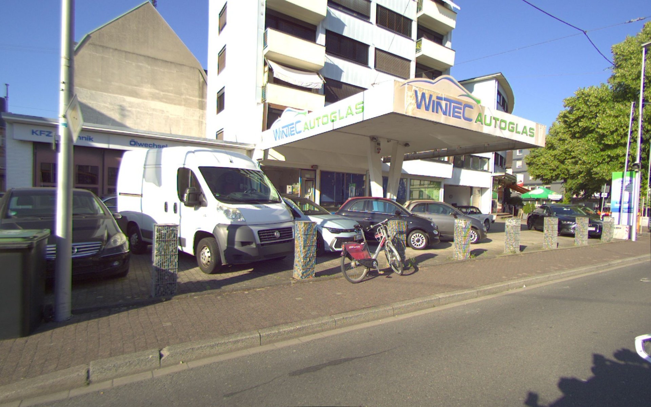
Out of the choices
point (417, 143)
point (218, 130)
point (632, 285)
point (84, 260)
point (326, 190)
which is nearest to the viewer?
point (84, 260)

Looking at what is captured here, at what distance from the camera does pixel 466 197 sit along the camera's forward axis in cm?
3003

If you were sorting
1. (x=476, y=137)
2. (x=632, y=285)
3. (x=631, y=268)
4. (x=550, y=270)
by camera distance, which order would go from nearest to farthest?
1. (x=632, y=285)
2. (x=550, y=270)
3. (x=631, y=268)
4. (x=476, y=137)

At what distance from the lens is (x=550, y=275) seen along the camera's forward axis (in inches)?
292

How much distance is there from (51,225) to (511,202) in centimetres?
4584

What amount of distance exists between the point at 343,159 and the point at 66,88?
1621 cm

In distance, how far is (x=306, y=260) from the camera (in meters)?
6.09

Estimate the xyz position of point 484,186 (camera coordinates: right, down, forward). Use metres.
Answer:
(13.56, -1.59, 29.03)

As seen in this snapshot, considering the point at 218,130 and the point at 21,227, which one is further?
the point at 218,130

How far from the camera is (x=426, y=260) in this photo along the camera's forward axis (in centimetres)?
817

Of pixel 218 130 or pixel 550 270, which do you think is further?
pixel 218 130

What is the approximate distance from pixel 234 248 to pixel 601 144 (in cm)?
2848

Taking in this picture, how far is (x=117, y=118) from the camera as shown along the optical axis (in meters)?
31.0

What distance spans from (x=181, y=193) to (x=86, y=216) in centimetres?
156

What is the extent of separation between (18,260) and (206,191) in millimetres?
3099

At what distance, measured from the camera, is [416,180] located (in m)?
24.0

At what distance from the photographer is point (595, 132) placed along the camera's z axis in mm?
24494

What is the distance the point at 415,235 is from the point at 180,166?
659 cm

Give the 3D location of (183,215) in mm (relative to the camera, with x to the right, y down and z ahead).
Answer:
(-2826, 183, 6555)

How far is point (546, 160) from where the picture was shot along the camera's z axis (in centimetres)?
4557

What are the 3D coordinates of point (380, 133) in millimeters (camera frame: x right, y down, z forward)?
(2206, -2886, 13922)

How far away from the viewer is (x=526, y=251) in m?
9.95

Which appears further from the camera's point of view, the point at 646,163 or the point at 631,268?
the point at 646,163
